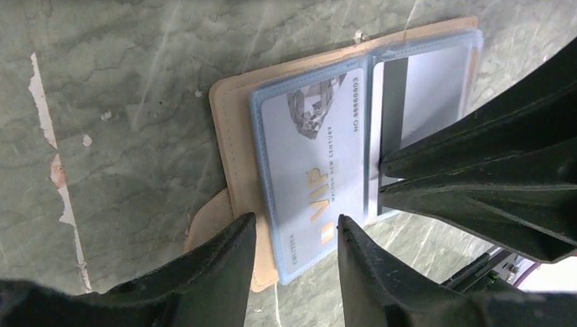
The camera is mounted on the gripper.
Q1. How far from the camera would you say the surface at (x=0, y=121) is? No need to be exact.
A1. ~0.10 m.

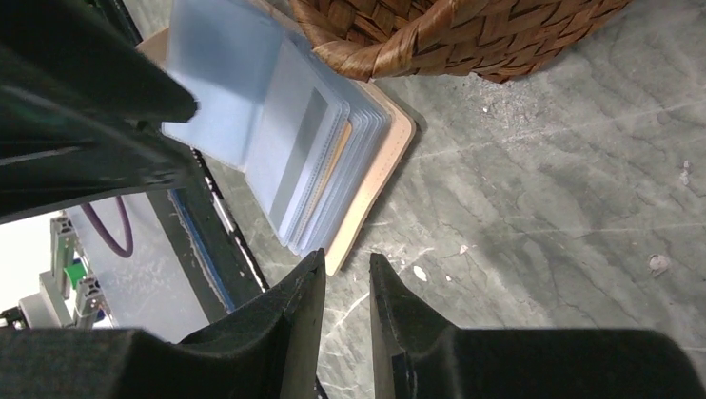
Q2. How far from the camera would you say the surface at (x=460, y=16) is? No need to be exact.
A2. ~0.07 m.

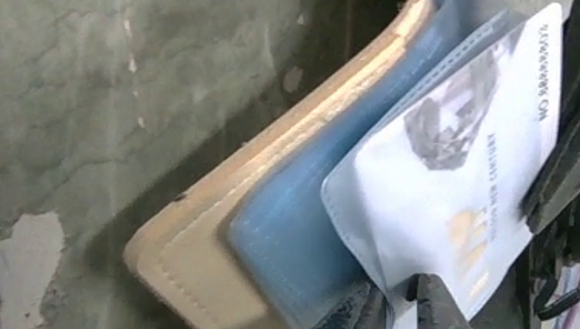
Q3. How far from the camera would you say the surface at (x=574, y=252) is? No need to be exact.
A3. ~0.43 m.

